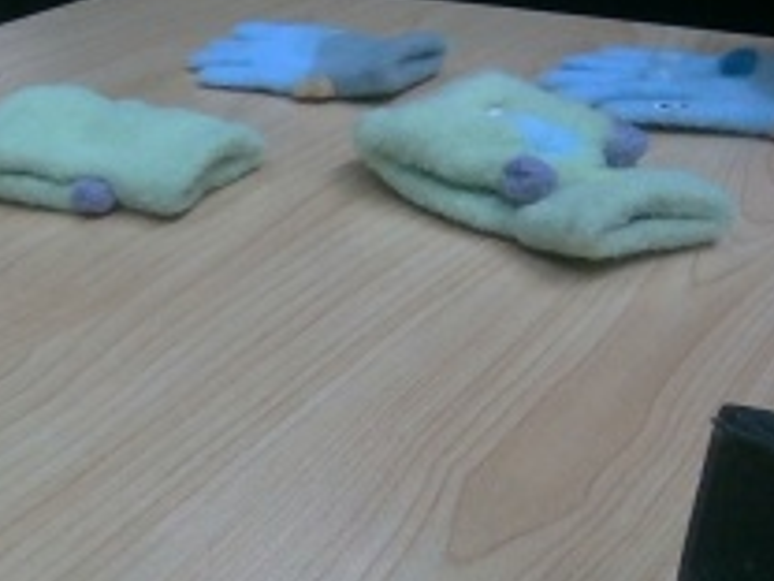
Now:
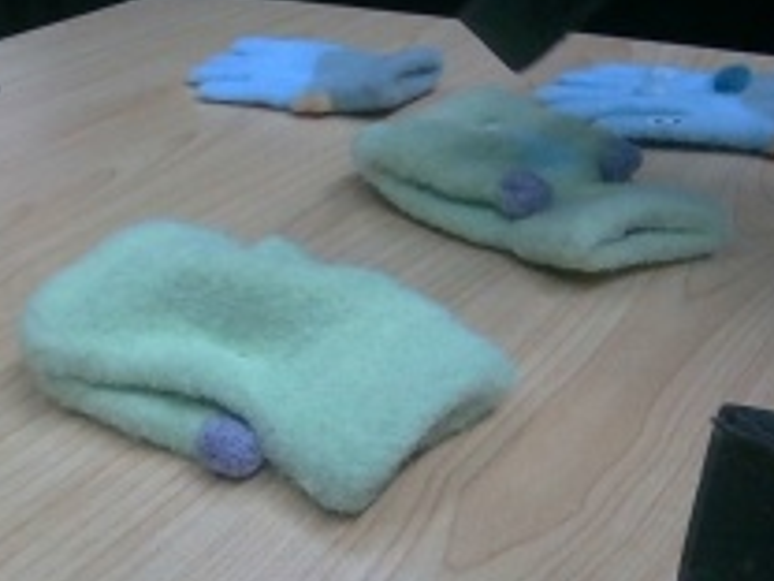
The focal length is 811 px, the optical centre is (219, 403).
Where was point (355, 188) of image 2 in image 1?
[357, 174]
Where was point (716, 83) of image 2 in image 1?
[724, 66]
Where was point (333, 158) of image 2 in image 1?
[334, 144]
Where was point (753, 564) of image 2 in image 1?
on the gripper
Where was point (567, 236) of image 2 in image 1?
[572, 222]
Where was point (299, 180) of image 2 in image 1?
[300, 167]
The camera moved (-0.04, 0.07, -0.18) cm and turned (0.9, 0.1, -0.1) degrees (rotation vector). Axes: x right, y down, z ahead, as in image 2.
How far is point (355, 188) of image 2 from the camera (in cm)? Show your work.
Match in image 1: (357, 174)
Lens distortion: small
With the camera's turn undone = (357, 174) rotated by (-0.9, -0.1, 0.1) degrees = (355, 188)
Parallax in x = 355 − 355 = 0 px, too small to triangulate
Depth by eye ≈ 30.8 cm
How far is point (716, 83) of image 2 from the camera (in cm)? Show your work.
Match in image 1: (724, 66)
Lens distortion: small
With the camera's turn undone = (724, 66) rotated by (-0.9, -0.1, 0.1) degrees = (719, 82)
Parallax in x = 719 − 716 = 3 px, too small to triangulate
Depth by eye ≈ 32.8 cm
